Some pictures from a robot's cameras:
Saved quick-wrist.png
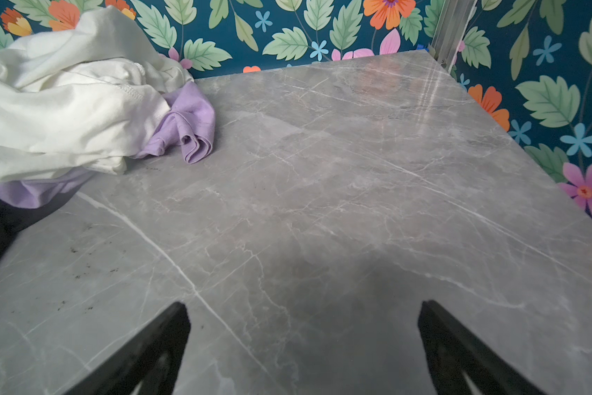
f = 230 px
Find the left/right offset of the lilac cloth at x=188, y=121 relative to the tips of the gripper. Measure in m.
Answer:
My estimate is 0.125 meters to the left.
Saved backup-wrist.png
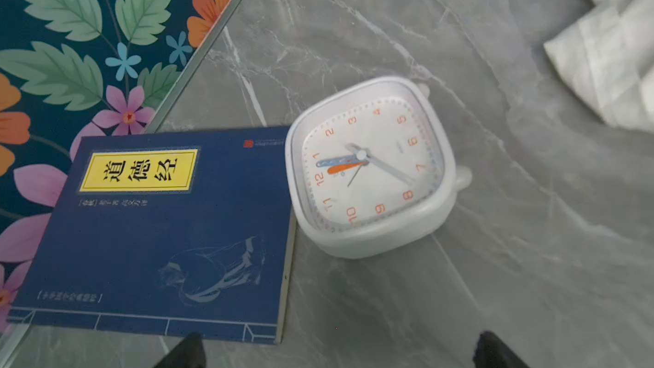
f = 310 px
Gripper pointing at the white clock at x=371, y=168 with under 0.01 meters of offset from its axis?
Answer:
no
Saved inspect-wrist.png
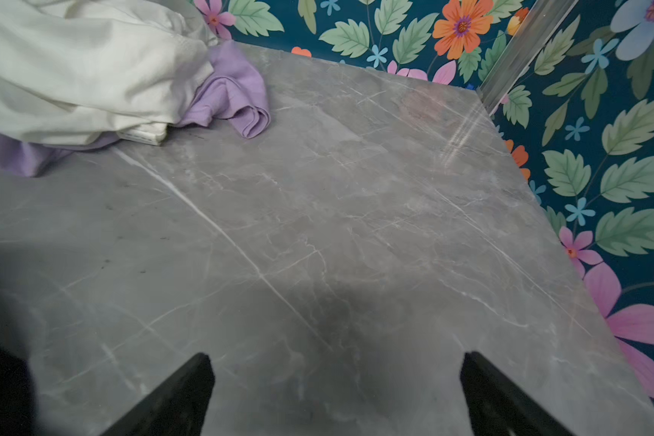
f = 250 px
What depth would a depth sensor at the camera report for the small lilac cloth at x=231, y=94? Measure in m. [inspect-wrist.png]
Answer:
It's about 0.251 meters away.
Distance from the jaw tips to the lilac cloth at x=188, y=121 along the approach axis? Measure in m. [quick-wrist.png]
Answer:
Looks like 0.203 meters.
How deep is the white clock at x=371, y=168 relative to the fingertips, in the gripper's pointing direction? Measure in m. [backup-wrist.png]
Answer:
Roughly 0.096 meters ahead of the tips.
